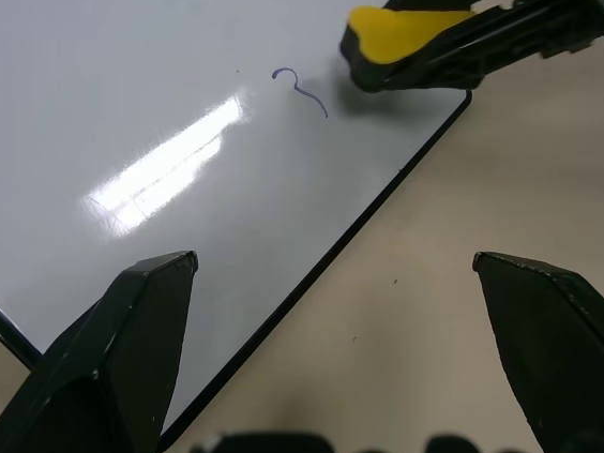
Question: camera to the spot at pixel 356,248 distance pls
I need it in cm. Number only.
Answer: 20.2

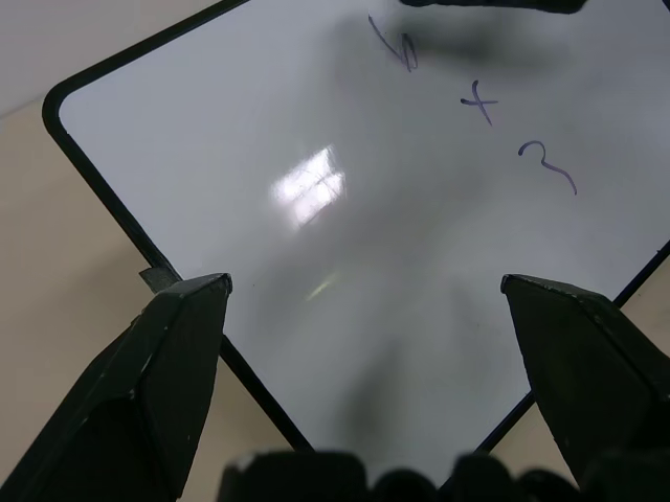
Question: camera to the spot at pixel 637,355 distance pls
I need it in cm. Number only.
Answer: 6.3

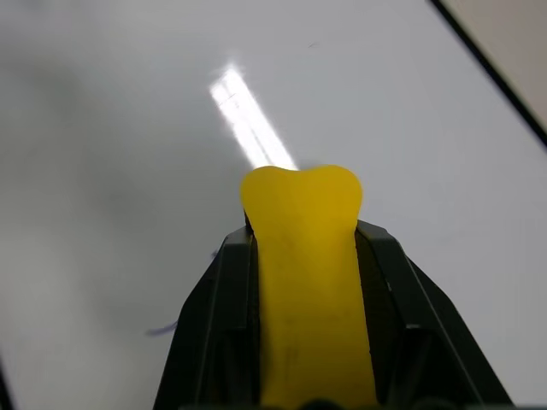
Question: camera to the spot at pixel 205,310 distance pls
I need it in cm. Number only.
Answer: 6.5

